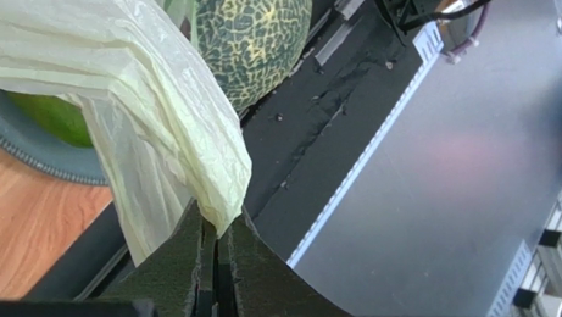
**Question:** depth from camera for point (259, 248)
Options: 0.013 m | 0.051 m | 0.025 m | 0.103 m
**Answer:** 0.103 m

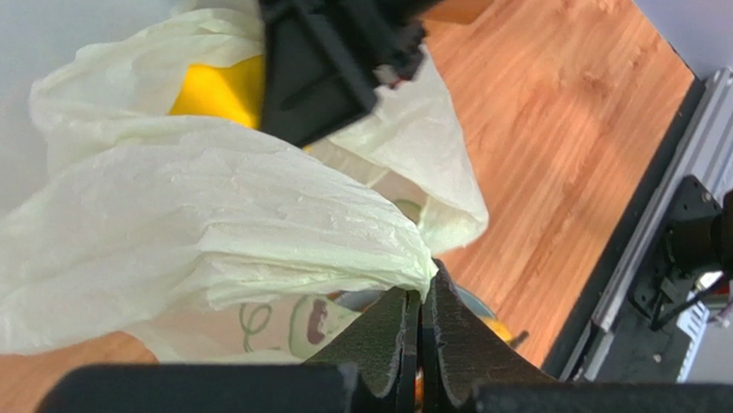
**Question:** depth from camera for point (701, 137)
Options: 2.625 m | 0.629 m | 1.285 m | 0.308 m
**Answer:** 0.629 m

